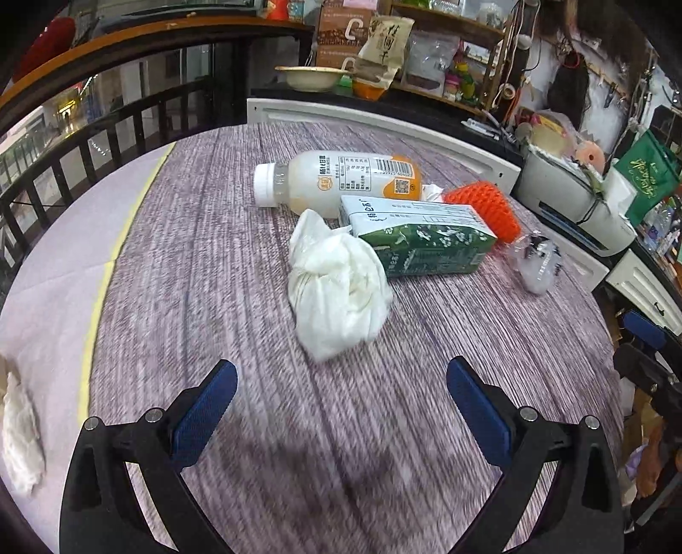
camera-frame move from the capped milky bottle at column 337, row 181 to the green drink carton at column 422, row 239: 2.2 in right, 2.0 in down and 1.1 in back
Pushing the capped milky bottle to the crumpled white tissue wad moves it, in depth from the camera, closer
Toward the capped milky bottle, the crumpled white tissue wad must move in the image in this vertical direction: up.
